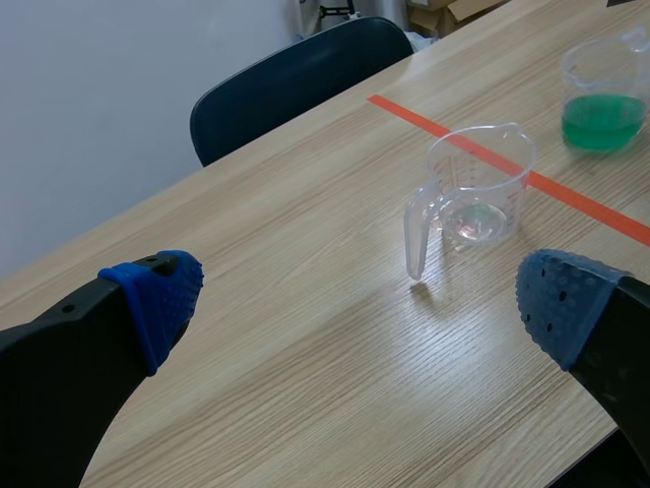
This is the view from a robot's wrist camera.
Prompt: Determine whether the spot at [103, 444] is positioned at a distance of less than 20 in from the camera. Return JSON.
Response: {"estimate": true}

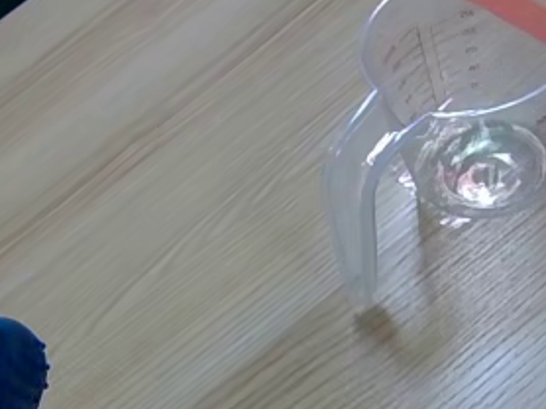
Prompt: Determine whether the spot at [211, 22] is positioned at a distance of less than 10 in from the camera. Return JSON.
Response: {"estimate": false}

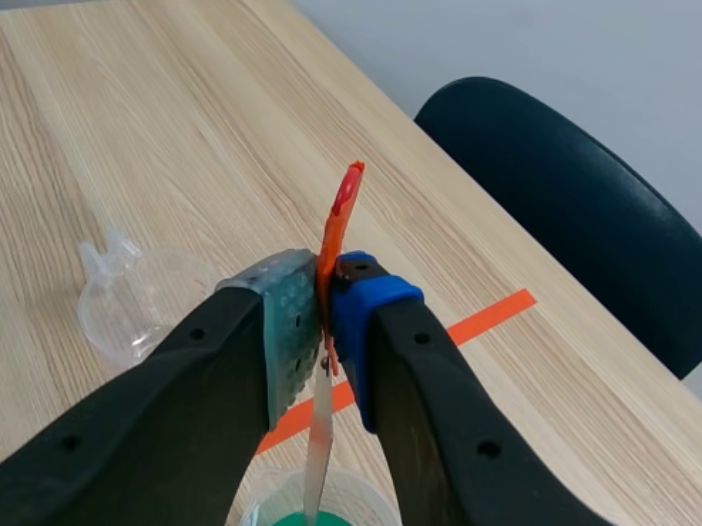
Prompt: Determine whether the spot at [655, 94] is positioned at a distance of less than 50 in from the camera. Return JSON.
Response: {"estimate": true}

